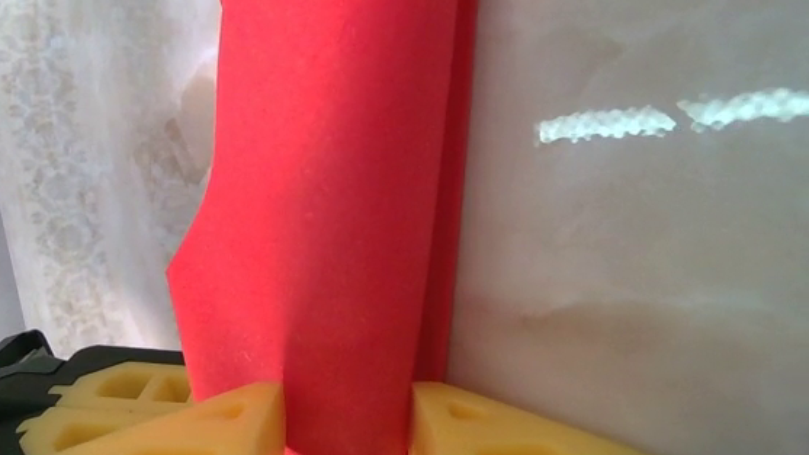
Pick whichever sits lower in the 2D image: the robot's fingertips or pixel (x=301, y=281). the robot's fingertips
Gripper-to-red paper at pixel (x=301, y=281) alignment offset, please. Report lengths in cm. left by 0.8 centimeters, up by 1.9 centimeters
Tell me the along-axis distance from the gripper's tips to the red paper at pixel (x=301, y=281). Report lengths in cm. 0.9 centimeters
